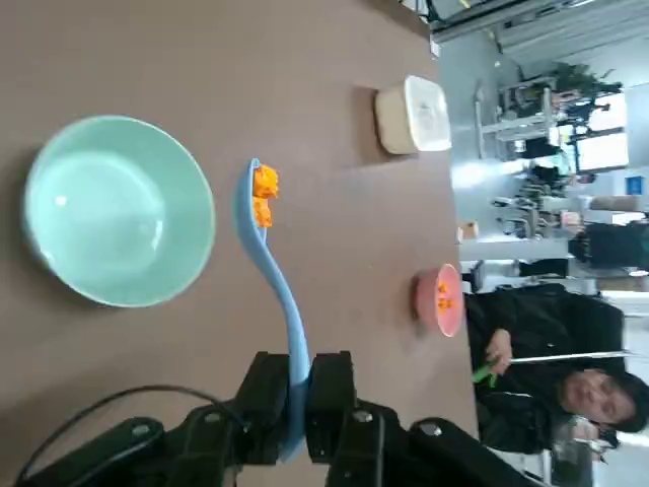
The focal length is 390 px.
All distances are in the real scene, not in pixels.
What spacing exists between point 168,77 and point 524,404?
152.4 cm

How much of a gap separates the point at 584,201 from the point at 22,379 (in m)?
2.62

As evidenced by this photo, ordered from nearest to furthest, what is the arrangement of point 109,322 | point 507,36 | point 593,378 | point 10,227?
point 10,227
point 109,322
point 593,378
point 507,36

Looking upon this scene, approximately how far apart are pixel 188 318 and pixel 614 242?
7.827 ft

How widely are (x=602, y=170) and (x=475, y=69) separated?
3.17 m

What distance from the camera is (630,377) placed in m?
1.40

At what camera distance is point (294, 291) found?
17.60 inches

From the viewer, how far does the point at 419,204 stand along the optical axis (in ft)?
2.57

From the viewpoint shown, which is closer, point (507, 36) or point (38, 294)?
point (38, 294)

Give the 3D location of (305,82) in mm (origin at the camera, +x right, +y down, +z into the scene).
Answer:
(-27, -204, 484)

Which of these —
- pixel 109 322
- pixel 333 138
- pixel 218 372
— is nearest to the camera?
pixel 109 322

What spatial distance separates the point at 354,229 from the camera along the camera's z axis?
565mm

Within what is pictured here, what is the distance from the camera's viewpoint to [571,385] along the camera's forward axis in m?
1.43

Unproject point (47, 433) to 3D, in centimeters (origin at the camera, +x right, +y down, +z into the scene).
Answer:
(-17.3, 11.5, 23.9)

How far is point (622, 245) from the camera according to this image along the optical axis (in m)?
2.04

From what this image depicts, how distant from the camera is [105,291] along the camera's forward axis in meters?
0.25

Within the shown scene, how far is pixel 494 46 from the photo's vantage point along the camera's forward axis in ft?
18.36

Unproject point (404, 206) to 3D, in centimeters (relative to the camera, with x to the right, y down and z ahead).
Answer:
(14.0, -7.5, 71.9)

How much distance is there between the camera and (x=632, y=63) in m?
5.30

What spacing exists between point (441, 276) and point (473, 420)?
1.678 ft

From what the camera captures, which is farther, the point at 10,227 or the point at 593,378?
the point at 593,378

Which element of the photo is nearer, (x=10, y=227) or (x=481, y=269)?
(x=10, y=227)

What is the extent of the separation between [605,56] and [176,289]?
6.89 m
